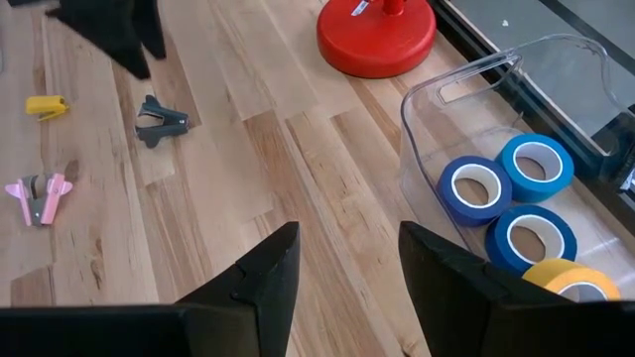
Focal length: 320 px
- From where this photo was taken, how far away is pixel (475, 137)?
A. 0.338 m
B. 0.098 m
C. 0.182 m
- A.
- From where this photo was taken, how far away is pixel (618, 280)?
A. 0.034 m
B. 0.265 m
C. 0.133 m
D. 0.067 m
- B.
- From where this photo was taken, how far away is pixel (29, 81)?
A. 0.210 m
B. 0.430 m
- B.
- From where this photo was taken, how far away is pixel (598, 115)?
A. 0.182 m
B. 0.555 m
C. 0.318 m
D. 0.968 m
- C.
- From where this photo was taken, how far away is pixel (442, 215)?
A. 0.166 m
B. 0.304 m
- B.
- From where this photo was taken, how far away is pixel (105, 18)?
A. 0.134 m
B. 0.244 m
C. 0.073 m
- B.
